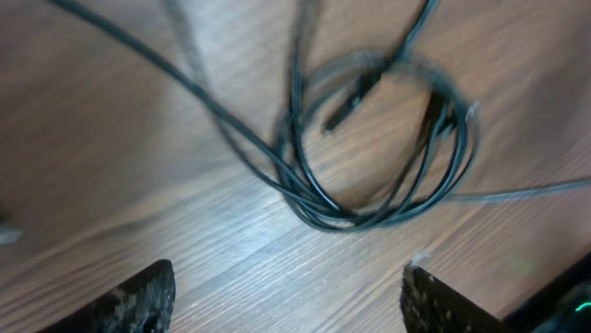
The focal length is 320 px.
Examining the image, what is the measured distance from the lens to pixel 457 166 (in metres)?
0.26

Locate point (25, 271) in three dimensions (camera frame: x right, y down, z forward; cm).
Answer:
(-14.2, 5.5, 16.4)

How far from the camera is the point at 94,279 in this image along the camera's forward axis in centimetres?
18.0

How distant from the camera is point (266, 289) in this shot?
0.762ft

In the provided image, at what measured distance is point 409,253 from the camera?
0.924 ft

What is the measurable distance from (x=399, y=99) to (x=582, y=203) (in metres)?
0.32

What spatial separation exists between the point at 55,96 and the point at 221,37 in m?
0.08

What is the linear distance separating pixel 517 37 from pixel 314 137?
180 mm

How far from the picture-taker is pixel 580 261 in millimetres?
424

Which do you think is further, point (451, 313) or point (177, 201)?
point (177, 201)

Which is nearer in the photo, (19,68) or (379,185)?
(19,68)

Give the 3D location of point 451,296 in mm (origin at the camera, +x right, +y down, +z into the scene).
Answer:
(36, 30, 73)

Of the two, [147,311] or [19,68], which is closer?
[147,311]

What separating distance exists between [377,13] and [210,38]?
0.329ft

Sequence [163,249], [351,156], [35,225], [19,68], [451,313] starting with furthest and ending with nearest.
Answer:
[351,156], [163,249], [35,225], [19,68], [451,313]

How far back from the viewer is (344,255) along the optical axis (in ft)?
0.82

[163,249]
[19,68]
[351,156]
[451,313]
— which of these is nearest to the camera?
[451,313]

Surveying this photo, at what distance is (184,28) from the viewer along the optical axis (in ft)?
0.51

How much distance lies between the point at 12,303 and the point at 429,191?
283 millimetres

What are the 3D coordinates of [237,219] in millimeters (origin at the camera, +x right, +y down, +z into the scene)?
(-37, 33, 203)

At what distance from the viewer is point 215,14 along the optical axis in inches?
6.20

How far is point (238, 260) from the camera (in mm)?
214

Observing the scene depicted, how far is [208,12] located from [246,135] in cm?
6.6
